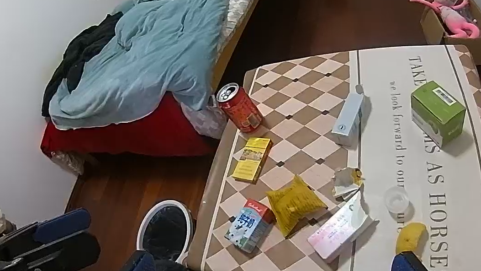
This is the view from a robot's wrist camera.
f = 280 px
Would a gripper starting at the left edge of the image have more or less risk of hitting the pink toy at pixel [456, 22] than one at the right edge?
less
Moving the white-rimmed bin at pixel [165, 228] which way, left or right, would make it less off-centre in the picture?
right
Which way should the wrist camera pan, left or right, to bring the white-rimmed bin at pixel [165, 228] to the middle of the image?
left
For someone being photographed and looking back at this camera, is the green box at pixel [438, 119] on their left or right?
left
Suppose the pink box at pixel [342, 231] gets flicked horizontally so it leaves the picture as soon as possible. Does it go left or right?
right
